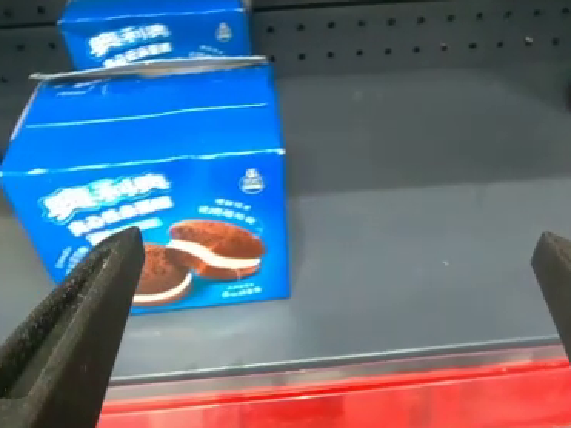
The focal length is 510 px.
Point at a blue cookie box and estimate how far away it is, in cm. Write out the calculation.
Location: (160, 176)
Opposite edges: (6, 195), (285, 178)
Apparent span = √((285 − 6)² + (195 − 178)²) = 280 px
Physical span ≈ 10.4 cm
Distance = focal length × physical span / apparent span = 510 × 10.4 / 280 = 18.9 cm
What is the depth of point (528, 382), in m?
0.23
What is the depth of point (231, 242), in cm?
21.8
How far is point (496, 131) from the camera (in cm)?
34.5
